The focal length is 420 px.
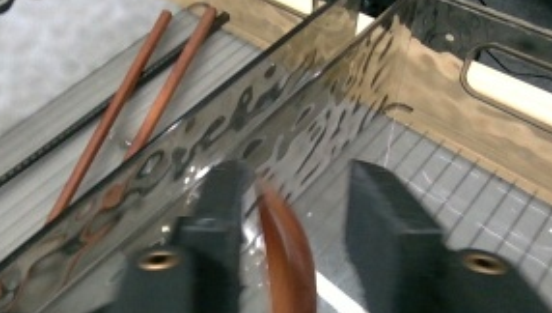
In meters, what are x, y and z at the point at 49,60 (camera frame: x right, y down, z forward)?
(-0.147, -0.062, 0.264)

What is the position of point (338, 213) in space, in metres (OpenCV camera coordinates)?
(0.032, 0.029, 0.215)

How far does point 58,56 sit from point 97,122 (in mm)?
52

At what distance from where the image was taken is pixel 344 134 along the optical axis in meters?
0.229

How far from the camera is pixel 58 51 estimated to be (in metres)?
0.266

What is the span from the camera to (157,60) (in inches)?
11.52

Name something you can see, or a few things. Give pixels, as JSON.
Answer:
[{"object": "shared wall", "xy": [280, 95]}, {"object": "brown wooden spoon", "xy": [288, 286]}]

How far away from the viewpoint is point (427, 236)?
0.071m

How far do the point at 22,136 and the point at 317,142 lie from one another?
0.625 feet

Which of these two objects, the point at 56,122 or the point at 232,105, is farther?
the point at 56,122

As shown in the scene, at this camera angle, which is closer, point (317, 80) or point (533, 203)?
point (317, 80)

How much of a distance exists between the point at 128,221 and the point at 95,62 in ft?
0.565

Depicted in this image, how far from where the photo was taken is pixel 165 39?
305 millimetres

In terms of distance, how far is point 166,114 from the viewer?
263mm

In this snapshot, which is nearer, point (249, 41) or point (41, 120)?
point (41, 120)

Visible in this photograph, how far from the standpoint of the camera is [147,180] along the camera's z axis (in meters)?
0.158

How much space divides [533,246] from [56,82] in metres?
0.292

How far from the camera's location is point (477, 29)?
193mm
